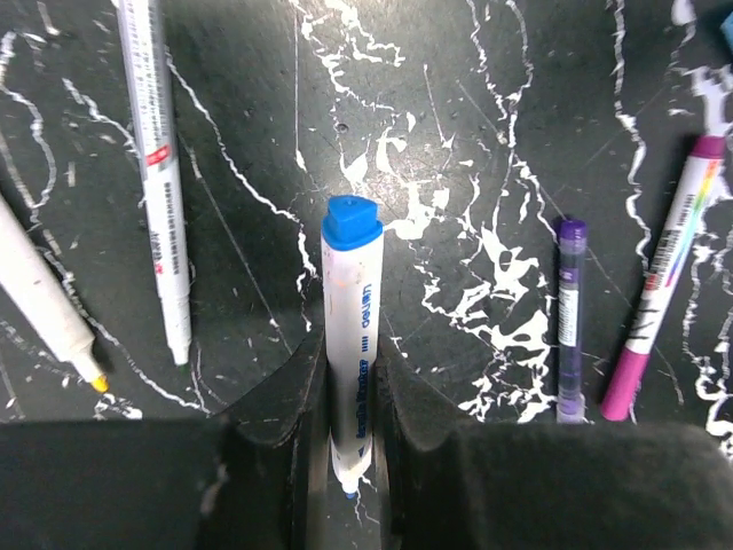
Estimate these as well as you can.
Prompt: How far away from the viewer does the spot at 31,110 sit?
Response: 127mm

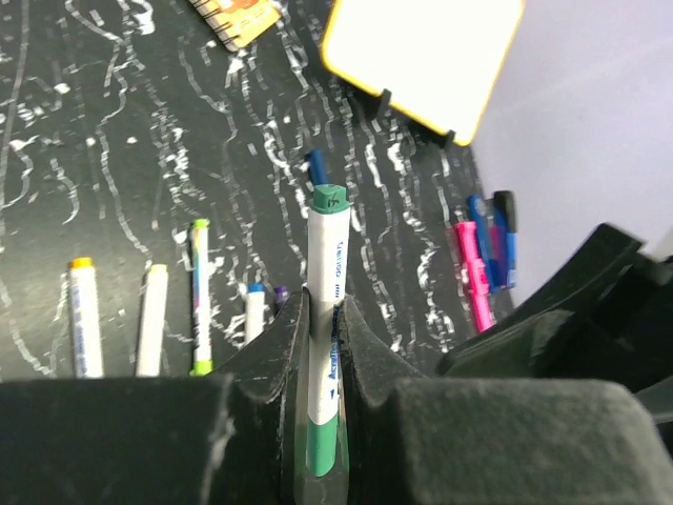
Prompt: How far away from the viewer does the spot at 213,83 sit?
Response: 342mm

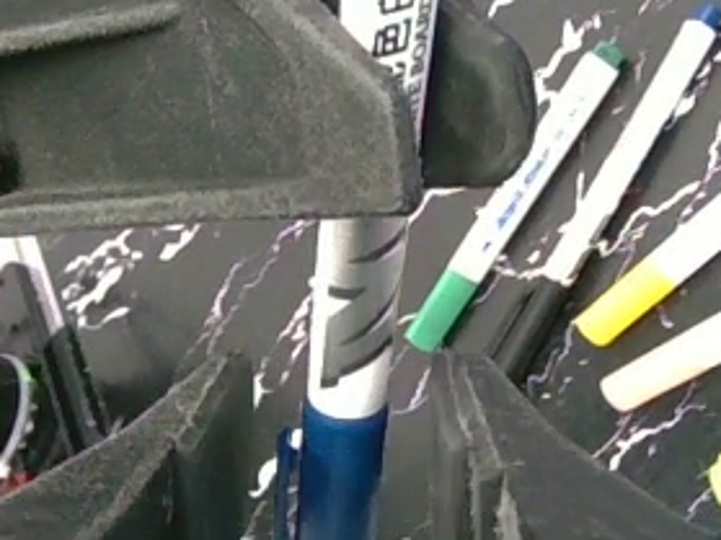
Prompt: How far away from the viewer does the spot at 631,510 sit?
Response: 87mm

